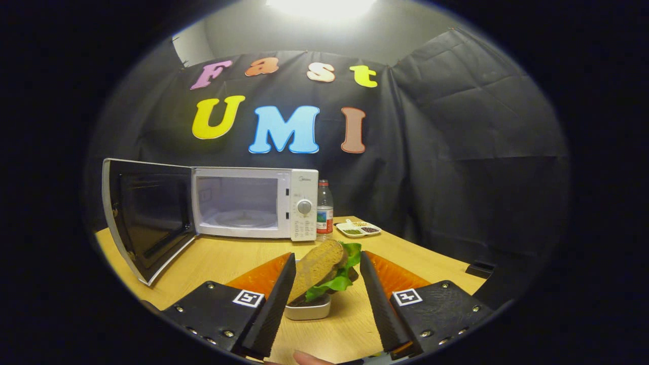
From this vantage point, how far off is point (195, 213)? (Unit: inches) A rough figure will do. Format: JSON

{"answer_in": 16}

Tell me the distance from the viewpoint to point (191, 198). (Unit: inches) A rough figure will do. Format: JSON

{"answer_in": 15}

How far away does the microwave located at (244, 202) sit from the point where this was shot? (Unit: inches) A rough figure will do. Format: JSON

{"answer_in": 20}

